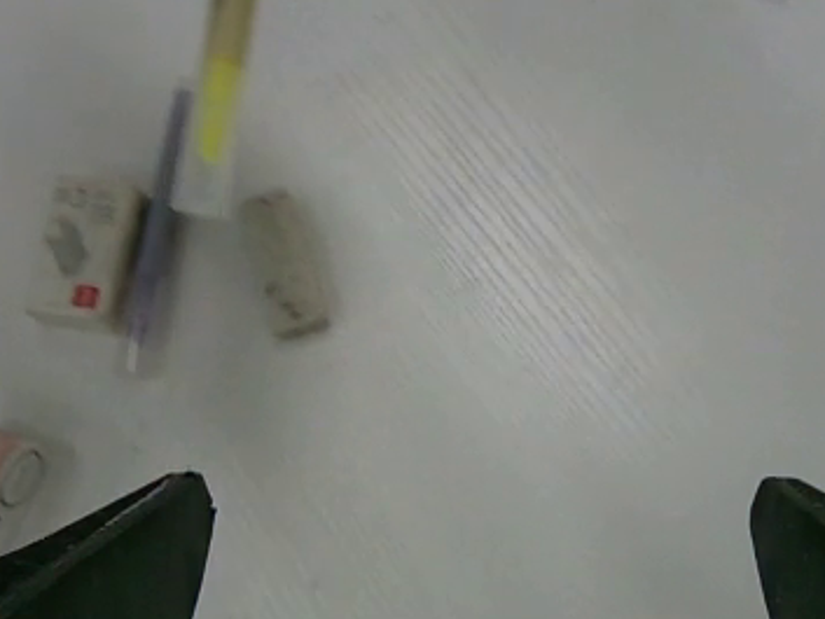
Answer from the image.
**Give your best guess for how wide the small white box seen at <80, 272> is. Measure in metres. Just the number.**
0.033

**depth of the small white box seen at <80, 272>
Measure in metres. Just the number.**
0.326

